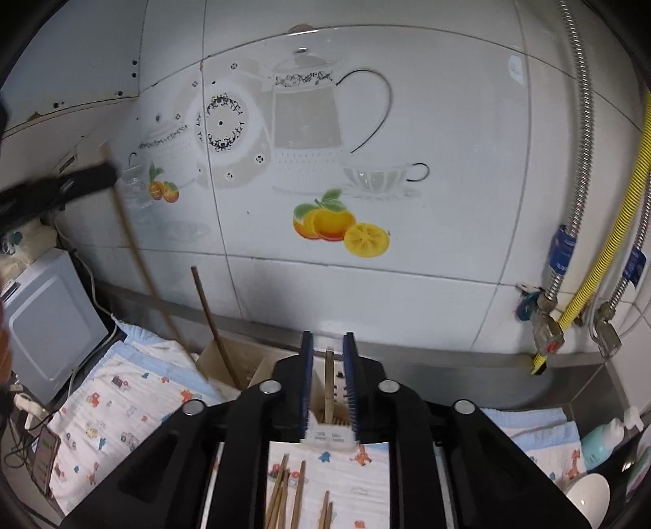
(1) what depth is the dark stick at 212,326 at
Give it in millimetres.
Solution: Depth: 280 millimetres.
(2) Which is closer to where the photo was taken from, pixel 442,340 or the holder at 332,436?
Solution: The holder at 332,436, by the look of it.
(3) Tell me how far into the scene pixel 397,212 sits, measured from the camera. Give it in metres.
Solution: Approximately 0.225 metres.
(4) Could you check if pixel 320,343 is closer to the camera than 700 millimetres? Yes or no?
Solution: Yes
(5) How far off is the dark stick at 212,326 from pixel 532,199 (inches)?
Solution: It comes to 15.0 inches.
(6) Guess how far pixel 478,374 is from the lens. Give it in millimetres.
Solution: Estimated at 276 millimetres.
